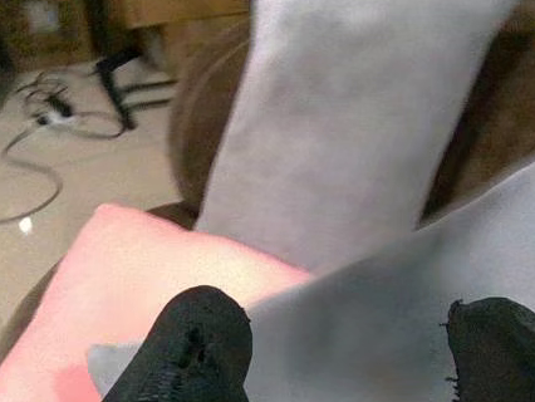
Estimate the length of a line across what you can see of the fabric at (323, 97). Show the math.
Actual span ≈ 21.7 cm
Edge pixels: (243, 78), (453, 129)
Span in pixels = sqrt((453 - 243)^2 + (129 - 78)^2) = 216 px
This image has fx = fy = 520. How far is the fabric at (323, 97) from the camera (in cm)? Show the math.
Depth = focal length * actual span / span in pixels = 520 * 21.7 / 216 = 52.2 cm
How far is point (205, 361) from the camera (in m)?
0.076
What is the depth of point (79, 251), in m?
0.458
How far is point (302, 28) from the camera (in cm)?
49.1
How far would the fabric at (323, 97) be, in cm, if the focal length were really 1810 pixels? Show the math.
Depth = focal length * actual span / span in pixels = 1810 * 21.7 / 216 = 181.8 cm
